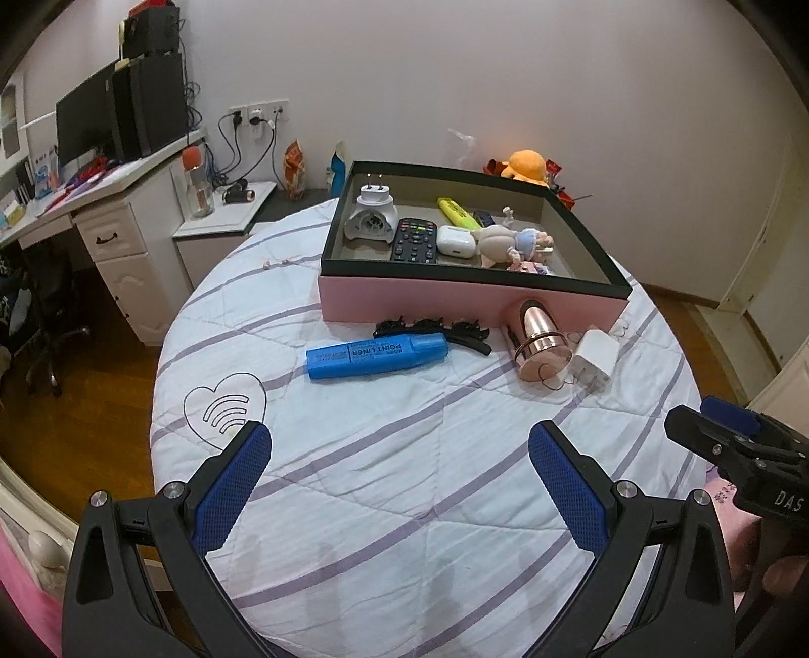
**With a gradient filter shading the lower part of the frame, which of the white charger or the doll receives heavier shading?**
The white charger.

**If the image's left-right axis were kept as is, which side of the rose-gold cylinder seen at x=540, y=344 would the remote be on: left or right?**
Left.

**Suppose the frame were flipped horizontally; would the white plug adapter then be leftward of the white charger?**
No.

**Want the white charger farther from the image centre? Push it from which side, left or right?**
Left.

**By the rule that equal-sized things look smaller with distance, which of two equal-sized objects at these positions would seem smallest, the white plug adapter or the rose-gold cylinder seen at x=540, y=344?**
The white plug adapter.

